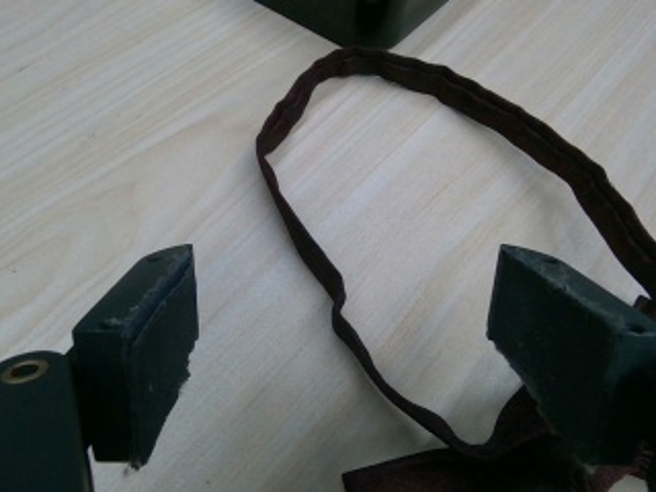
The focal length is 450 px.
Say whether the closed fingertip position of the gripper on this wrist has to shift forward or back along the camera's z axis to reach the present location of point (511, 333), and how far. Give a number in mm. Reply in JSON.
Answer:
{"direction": "back", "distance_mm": 20}

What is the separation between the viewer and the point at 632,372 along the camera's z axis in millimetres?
69

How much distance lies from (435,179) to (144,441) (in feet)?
0.452

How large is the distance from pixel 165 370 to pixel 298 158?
114 mm

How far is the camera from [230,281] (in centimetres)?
14.8

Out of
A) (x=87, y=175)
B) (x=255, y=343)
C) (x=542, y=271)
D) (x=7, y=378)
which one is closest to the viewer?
(x=7, y=378)

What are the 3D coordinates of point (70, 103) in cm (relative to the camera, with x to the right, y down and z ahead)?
(-11.1, -6.1, 18.5)

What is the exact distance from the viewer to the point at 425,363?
0.457ft

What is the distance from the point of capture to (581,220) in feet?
0.550

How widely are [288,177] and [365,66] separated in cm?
6.7

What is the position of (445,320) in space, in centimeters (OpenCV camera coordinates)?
(3.8, 2.4, 14.6)

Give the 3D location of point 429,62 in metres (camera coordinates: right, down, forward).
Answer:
(0.046, -0.084, 0.207)

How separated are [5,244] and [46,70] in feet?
0.299

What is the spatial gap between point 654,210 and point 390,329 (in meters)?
0.114

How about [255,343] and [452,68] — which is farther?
[452,68]

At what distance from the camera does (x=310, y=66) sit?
18.7 centimetres

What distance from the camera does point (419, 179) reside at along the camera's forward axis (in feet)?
0.568

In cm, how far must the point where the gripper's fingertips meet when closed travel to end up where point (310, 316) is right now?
3.5

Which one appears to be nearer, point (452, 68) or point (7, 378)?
point (7, 378)

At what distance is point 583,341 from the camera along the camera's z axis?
0.074 m

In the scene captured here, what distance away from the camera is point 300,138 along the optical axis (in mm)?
181

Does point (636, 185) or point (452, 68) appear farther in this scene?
point (452, 68)

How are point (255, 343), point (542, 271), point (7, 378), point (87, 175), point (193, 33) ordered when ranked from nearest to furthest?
1. point (7, 378)
2. point (542, 271)
3. point (255, 343)
4. point (87, 175)
5. point (193, 33)

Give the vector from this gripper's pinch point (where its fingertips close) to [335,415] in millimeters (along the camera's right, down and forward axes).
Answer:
(-2, 42, 16)

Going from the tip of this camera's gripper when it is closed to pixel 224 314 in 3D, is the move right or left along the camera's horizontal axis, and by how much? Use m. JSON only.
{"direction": "left", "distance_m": 0.037}

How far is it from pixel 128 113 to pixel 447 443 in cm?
17.1

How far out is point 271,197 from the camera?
166 mm
